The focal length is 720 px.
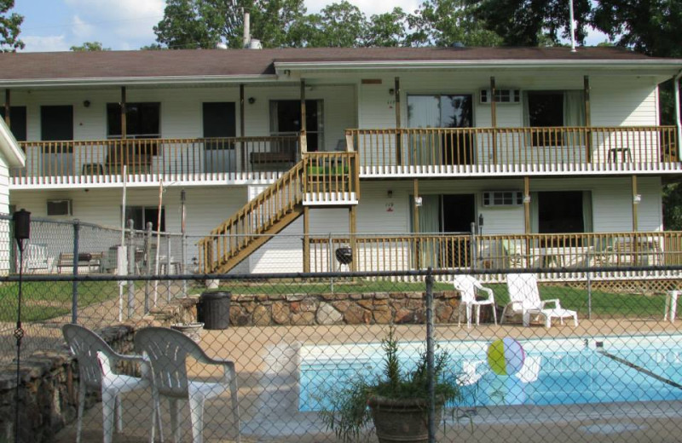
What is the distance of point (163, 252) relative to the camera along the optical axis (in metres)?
16.2

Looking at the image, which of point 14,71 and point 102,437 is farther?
point 14,71

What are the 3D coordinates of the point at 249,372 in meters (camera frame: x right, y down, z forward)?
(-1.13, 1.87, 8.84)

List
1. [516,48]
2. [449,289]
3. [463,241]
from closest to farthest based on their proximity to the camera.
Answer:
1. [449,289]
2. [463,241]
3. [516,48]

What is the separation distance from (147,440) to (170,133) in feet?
49.9

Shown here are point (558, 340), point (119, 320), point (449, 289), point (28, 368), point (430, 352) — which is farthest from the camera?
point (449, 289)

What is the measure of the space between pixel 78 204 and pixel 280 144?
5.82 metres

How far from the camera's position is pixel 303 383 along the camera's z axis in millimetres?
8562

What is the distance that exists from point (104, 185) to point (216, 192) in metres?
2.99

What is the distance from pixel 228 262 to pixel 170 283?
104 inches

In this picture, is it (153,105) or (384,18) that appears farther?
(384,18)

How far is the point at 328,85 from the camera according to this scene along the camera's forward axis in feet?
65.0

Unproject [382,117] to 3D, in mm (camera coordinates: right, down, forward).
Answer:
(1108, -2799, 19203)

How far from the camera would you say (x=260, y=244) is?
1563 centimetres

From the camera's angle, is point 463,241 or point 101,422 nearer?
point 101,422

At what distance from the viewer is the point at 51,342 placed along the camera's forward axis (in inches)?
293

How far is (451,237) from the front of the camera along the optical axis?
49.7ft

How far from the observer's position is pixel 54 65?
20812 millimetres

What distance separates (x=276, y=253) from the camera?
61.0ft

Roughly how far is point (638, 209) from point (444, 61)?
7071mm

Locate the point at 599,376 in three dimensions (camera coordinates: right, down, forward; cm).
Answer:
(348, 208, 963)

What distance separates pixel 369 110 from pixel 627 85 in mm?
7340

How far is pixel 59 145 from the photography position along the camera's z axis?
19469 millimetres
